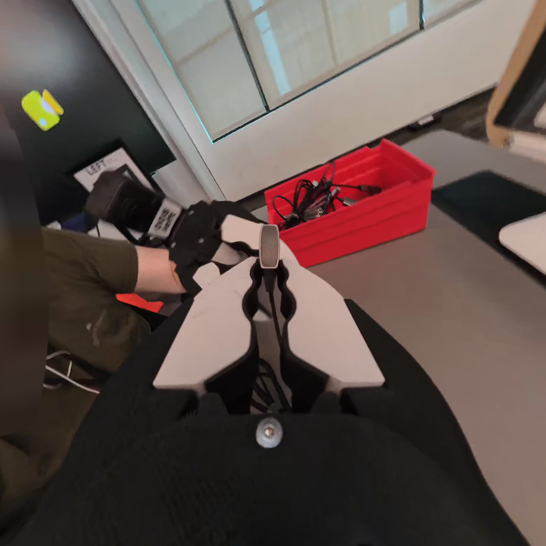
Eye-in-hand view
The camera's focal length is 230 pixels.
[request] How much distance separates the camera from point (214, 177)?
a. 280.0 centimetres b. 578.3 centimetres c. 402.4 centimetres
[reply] a
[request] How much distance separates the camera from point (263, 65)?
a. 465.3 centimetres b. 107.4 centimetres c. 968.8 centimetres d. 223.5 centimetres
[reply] d
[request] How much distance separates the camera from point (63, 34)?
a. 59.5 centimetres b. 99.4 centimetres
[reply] b
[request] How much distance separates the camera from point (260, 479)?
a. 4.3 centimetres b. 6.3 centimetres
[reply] a
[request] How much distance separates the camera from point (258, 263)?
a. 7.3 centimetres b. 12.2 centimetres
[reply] b
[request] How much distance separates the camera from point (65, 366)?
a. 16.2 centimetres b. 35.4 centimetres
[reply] b
